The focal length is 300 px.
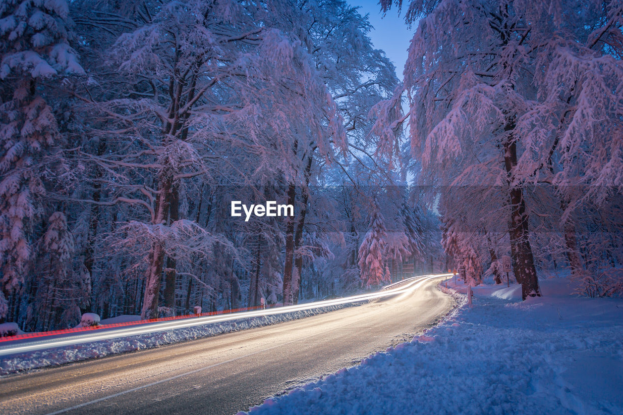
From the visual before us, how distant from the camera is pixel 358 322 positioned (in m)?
11.3

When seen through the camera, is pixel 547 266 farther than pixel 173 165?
Yes

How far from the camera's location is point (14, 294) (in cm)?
1651

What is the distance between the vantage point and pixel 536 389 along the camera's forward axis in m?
3.93

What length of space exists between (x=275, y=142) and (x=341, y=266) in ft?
90.8

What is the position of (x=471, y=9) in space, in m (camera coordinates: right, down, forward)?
(5.44, -6.74, 10.34)

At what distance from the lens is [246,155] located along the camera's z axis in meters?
15.5

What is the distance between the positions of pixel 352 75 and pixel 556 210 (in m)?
13.0

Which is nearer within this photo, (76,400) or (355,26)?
(76,400)

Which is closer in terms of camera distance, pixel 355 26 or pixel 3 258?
pixel 3 258

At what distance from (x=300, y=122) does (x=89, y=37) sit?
1003 centimetres

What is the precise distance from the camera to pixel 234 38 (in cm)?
1241

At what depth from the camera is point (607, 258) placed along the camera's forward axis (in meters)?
11.1

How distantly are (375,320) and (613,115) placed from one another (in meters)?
9.71

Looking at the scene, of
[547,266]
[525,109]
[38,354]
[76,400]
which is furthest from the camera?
[547,266]

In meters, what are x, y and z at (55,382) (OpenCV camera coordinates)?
(-4.27, 2.93, 5.04)

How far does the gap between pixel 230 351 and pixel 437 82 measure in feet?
42.6

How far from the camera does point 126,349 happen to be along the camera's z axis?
768 cm

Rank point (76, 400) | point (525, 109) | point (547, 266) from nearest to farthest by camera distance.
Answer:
point (76, 400) < point (525, 109) < point (547, 266)

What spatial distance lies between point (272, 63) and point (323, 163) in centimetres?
930

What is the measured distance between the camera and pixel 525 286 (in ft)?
41.0

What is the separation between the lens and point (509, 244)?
14.5 meters

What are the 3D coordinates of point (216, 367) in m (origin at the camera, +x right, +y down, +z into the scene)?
(-1.80, 3.02, 5.71)
